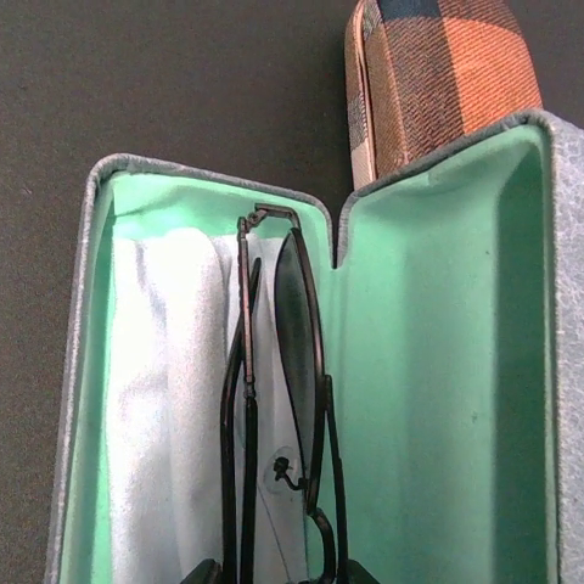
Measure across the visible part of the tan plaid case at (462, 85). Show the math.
Physical span ≈ 6.0 cm
Opposite edges: (348, 95), (536, 80)
Span in pixels = √((536 − 348)² + (95 − 80)²) = 189 px
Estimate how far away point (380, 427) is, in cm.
13.2
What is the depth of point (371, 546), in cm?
13.2
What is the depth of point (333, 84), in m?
0.18
